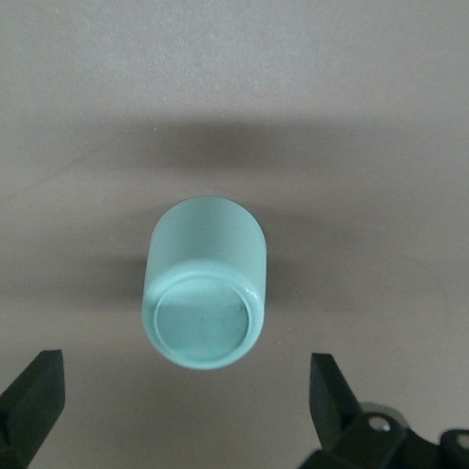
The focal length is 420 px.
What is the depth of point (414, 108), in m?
0.242
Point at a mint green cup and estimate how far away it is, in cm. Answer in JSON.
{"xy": [203, 303], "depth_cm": 19.2}
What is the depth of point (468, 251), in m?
0.266
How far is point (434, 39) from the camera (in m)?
0.231
